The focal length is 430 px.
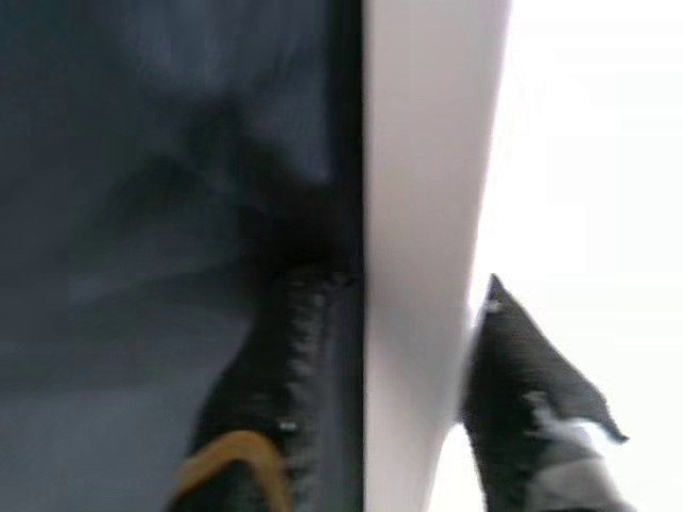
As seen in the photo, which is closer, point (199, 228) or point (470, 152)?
point (470, 152)

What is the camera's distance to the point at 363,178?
82 mm

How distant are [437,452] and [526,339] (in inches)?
1.40

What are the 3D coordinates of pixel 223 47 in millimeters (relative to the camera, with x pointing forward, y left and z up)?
(72, 20, 35)

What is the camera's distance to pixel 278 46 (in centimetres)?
7.2

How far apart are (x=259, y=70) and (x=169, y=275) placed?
0.049 metres

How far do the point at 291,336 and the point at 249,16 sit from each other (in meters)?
0.052

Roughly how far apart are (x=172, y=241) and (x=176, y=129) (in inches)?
0.95

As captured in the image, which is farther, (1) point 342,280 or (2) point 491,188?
(1) point 342,280

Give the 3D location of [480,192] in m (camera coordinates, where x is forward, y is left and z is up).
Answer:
(0.063, -0.020, 0.009)

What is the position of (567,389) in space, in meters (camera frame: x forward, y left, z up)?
(0.061, -0.032, -0.019)

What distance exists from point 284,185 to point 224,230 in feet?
0.054

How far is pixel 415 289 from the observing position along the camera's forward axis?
0.073 m

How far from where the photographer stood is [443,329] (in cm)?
7.3

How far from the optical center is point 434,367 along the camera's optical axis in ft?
0.253

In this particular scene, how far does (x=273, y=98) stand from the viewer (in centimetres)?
7.6

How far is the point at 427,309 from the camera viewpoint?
0.073m

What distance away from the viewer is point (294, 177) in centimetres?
8.4

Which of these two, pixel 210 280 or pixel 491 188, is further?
pixel 210 280

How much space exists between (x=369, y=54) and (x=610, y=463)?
0.065 meters

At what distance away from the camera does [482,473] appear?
0.069 meters
